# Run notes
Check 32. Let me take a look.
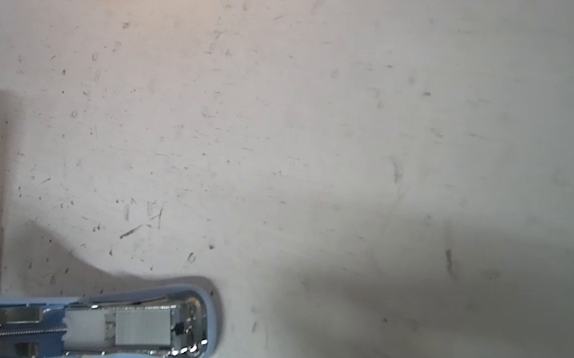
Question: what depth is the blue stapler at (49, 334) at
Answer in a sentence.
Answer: Looking through the camera, the blue stapler at (49, 334) is about 13.4 centimeters away.

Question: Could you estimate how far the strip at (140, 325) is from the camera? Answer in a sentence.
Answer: The strip at (140, 325) has a depth from the camera of 13.5 centimeters.

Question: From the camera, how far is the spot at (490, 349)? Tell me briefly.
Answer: The spot at (490, 349) is at a depth of 12.0 centimeters.

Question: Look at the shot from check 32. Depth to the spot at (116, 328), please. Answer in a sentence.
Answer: The range from the camera to the spot at (116, 328) is 13.4 centimeters.

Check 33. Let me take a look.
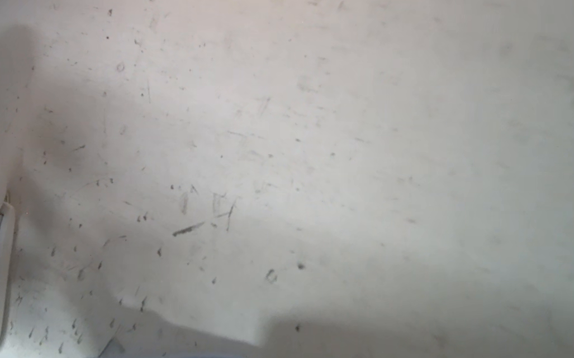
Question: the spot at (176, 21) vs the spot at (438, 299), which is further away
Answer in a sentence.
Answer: Of the spot at (176, 21) and the spot at (438, 299), the more distant from the viewpoint is the spot at (176, 21).

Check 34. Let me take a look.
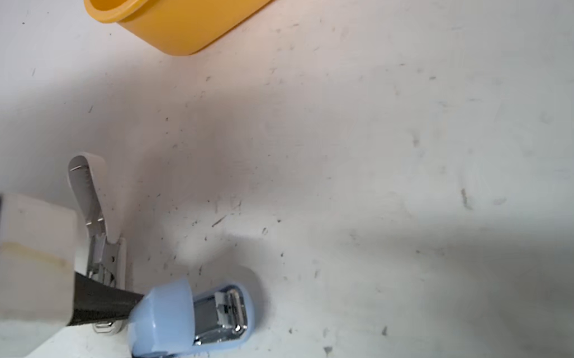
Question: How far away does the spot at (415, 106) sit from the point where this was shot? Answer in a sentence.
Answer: The z-distance from the camera to the spot at (415, 106) is 17.8 centimeters.

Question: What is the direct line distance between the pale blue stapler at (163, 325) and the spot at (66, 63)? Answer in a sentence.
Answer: Measured in 3D, the distance from the pale blue stapler at (163, 325) to the spot at (66, 63) is 33.0 centimeters.

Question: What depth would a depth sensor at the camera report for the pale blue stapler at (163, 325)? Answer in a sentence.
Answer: From the viewpoint of this photo, the pale blue stapler at (163, 325) is 14.3 centimeters away.

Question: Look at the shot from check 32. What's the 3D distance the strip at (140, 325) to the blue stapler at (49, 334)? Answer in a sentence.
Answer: The Euclidean distance from the strip at (140, 325) to the blue stapler at (49, 334) measures 3.7 centimeters.

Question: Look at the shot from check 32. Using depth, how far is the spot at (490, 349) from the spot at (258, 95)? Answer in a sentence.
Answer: Between the spot at (490, 349) and the spot at (258, 95), the distance is 11.0 centimeters.

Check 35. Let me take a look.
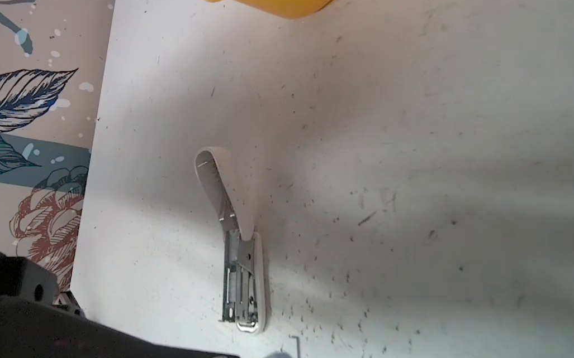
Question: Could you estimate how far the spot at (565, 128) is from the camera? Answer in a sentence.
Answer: The range from the camera to the spot at (565, 128) is 13.5 centimeters.

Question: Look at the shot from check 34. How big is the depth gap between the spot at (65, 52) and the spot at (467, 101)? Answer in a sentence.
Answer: The front-to-back separation from the spot at (467, 101) back to the spot at (65, 52) is 20.4 centimeters.

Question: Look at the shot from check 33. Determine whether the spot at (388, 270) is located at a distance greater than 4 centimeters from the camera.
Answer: Yep.

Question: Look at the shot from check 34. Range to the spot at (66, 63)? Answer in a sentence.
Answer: The spot at (66, 63) lies at roughly 36.3 centimeters from the camera.

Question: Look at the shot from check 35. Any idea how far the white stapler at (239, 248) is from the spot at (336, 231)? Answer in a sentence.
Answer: The Euclidean distance from the white stapler at (239, 248) to the spot at (336, 231) measures 6.5 centimeters.

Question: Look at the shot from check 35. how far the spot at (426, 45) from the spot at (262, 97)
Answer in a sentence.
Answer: The real-world distance between the spot at (426, 45) and the spot at (262, 97) is approximately 11.6 centimeters.

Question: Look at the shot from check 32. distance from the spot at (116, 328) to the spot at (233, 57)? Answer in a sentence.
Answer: As the crow flies, the spot at (116, 328) to the spot at (233, 57) is 11.2 centimeters.

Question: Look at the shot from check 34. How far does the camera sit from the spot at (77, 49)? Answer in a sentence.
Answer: In camera coordinates, the spot at (77, 49) has a depth of 36.2 centimeters.

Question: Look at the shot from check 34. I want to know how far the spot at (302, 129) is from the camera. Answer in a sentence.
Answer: The camera sees the spot at (302, 129) at a depth of 20.3 centimeters.

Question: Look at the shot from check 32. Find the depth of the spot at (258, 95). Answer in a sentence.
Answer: The range from the camera to the spot at (258, 95) is 15.2 centimeters.

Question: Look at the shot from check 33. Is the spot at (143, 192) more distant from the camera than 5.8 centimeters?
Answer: Yep.

